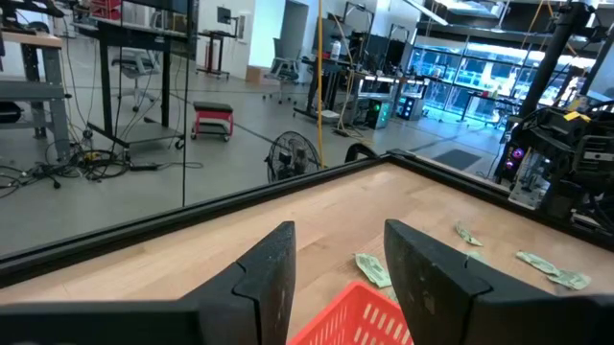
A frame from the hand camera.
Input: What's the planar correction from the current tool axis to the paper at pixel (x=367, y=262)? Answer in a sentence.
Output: The sideways and vertical offset from the gripper's axis to the paper at pixel (x=367, y=262) is 6.2 centimetres right and 17.8 centimetres down.
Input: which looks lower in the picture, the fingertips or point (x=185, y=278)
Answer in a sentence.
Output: Point (x=185, y=278) is lower in the picture.
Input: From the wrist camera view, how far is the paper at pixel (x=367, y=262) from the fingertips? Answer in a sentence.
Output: From the fingertips, the distance to the paper at pixel (x=367, y=262) comes to 29.8 centimetres.
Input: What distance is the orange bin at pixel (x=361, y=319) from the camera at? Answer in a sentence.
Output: Seen from the camera, the orange bin lies at a depth of 26.1 centimetres.
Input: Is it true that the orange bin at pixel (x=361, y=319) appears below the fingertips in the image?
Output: Yes.
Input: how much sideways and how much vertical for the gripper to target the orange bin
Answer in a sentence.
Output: The sideways and vertical offset from the gripper's axis to the orange bin is 3.3 centimetres right and 14.8 centimetres down.
